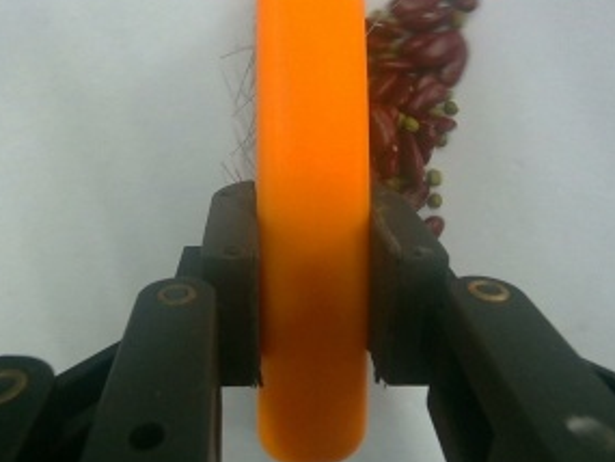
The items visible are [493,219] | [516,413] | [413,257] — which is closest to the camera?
[516,413]

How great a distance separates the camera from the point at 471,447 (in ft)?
0.225

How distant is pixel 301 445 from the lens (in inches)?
3.84

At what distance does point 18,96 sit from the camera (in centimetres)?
16.5

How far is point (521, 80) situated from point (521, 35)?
1.5 centimetres

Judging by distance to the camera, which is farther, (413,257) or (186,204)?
(186,204)

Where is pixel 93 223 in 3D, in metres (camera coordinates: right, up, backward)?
(-0.077, 0.003, -0.163)

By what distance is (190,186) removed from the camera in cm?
16.1

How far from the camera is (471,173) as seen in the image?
155mm

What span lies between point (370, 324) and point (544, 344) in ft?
0.115

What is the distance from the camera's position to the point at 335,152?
0.090m

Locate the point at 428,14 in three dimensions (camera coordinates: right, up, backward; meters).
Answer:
(0.039, 0.071, -0.155)

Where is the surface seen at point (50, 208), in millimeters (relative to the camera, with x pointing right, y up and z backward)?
(-94, 8, -164)

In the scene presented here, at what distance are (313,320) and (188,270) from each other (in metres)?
0.026

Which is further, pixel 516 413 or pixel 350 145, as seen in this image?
pixel 350 145

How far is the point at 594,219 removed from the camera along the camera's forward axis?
0.153m

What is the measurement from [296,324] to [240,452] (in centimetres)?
9.0

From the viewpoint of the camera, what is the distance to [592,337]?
15.2cm

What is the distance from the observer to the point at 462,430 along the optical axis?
7.1 cm

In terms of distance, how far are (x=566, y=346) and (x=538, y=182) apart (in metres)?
0.102

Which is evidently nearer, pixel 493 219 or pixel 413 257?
pixel 413 257

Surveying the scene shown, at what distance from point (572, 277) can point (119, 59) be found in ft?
0.553

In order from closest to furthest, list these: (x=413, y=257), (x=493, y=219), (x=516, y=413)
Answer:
(x=516, y=413), (x=413, y=257), (x=493, y=219)
